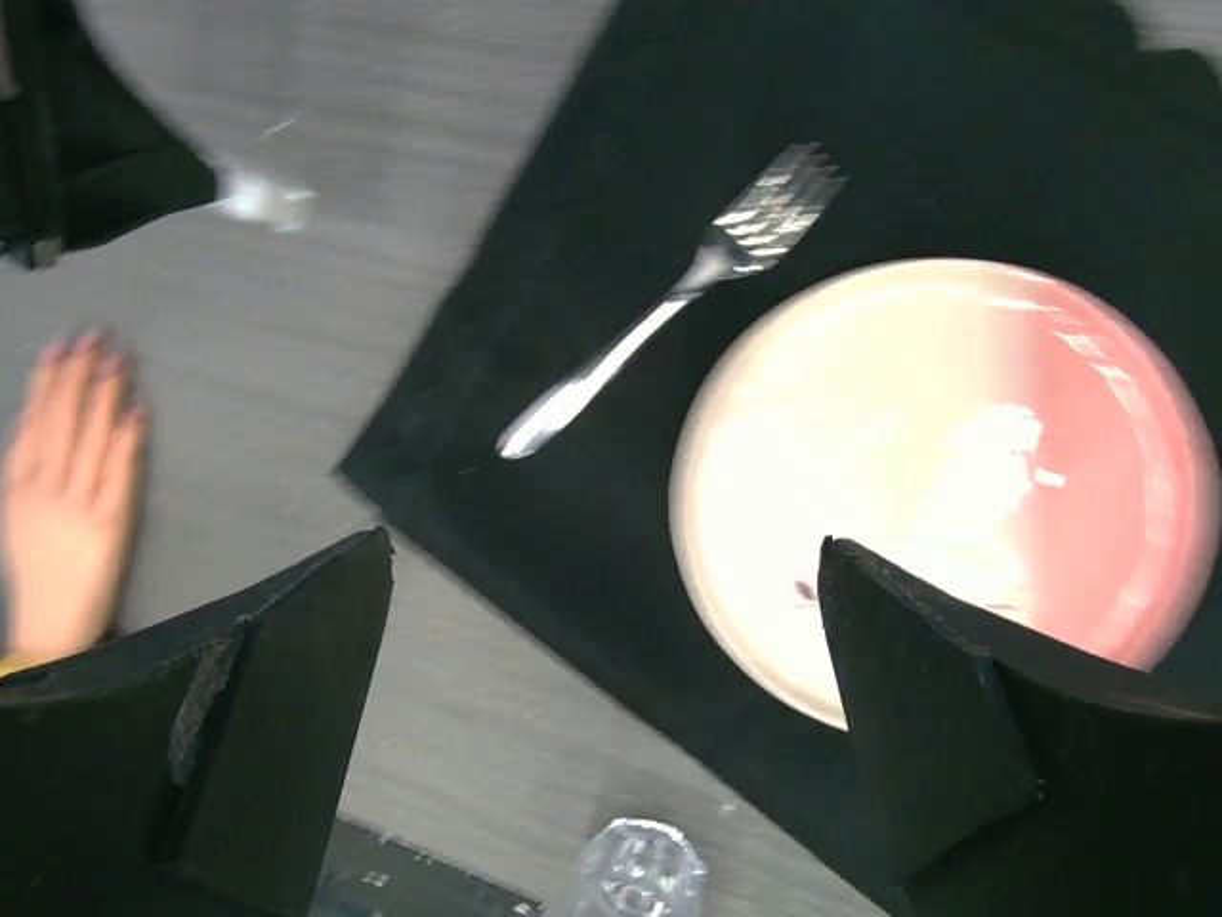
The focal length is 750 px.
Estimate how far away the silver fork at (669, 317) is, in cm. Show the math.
True size ≈ 18.5 cm
Opposite edges: (535, 452), (827, 160)
Size in the image = √((827 - 535)² + (452 - 160)²) = 413 px
Distance from the camera = focal length × true size / size in the image = 750 × 18.5 / 413 = 33.6 cm
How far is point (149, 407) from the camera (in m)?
0.43
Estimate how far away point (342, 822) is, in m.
0.44
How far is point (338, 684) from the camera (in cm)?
12.1
